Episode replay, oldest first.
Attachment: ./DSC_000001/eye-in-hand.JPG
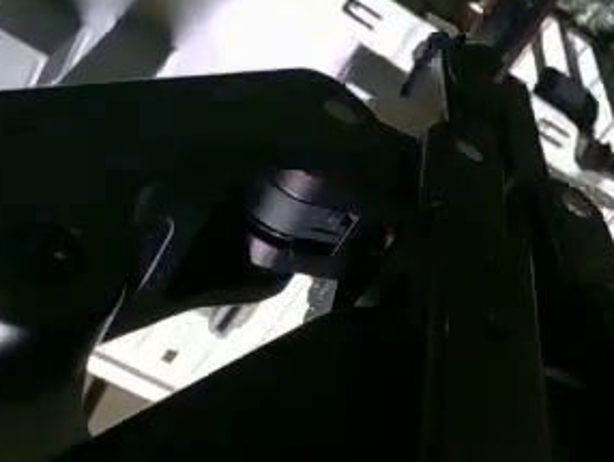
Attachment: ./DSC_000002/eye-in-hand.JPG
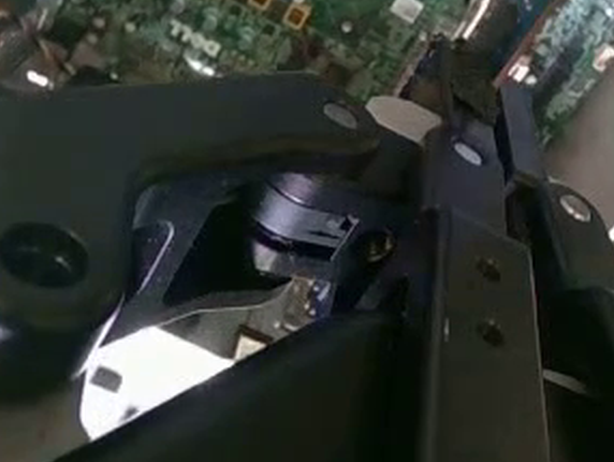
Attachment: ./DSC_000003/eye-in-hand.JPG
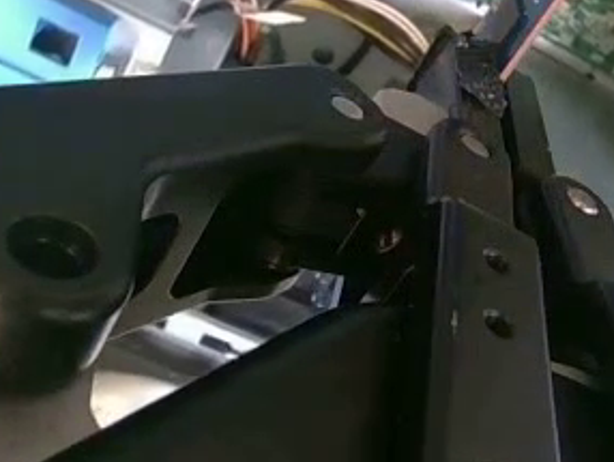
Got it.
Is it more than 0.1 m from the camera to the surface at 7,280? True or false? False.
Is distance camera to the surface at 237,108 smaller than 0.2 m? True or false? True.
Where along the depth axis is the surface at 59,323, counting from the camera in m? Roughly 0.070 m.
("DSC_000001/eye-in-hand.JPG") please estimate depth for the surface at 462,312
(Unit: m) Roughly 0.082 m.
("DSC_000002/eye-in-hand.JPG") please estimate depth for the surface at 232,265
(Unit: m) Roughly 0.106 m.
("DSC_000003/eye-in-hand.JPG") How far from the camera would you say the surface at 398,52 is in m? Roughly 0.372 m.
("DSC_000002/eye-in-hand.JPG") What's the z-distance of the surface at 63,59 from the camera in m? Roughly 0.411 m.
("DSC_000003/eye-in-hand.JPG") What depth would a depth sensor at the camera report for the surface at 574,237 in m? Roughly 0.109 m.
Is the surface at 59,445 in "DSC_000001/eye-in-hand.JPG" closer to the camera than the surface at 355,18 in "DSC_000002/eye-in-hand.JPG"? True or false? True.
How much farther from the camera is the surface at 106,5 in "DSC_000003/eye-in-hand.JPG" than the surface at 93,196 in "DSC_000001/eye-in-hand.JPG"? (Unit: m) 0.144 m.
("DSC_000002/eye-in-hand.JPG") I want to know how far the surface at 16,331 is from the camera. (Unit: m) Roughly 0.068 m.
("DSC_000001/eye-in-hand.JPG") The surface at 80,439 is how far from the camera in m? Roughly 0.074 m.
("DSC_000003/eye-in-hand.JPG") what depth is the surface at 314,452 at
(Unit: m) Roughly 0.071 m.
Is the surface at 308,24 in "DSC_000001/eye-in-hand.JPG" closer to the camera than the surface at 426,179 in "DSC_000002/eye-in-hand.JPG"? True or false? False.
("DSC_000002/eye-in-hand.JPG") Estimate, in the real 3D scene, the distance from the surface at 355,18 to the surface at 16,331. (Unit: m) Roughly 0.357 m.
